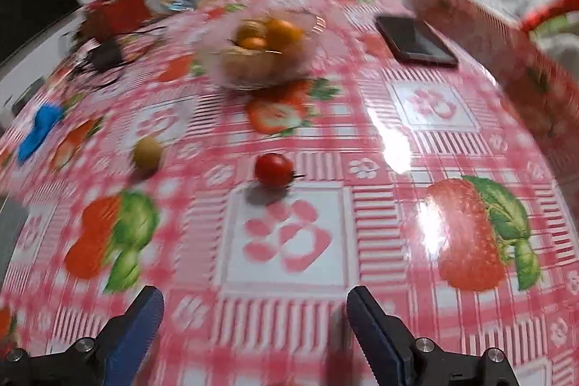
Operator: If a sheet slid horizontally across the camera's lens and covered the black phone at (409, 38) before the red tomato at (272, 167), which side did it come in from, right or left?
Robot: right
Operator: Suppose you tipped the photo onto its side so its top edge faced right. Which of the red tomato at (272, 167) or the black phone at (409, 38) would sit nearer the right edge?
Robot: the black phone
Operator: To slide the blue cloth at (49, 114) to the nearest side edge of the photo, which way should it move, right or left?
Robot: left
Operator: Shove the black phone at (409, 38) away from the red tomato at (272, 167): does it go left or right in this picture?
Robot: right
